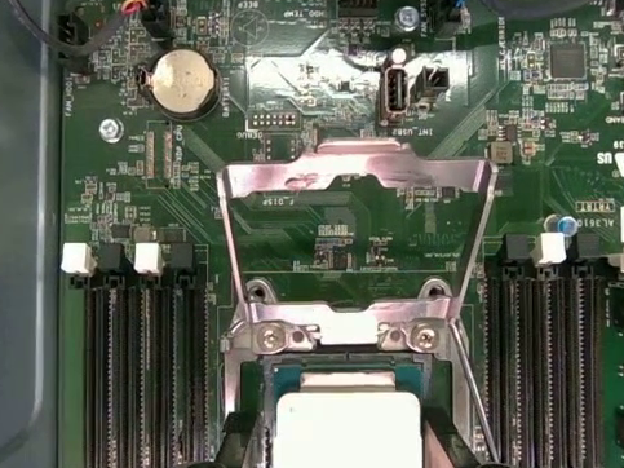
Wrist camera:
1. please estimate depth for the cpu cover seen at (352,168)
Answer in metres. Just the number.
0.156
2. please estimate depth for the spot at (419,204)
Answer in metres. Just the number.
0.162
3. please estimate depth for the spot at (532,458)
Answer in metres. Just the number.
0.158
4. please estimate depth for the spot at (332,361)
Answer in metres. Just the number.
0.156
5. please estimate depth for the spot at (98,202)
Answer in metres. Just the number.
0.161
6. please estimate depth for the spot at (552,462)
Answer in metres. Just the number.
0.158
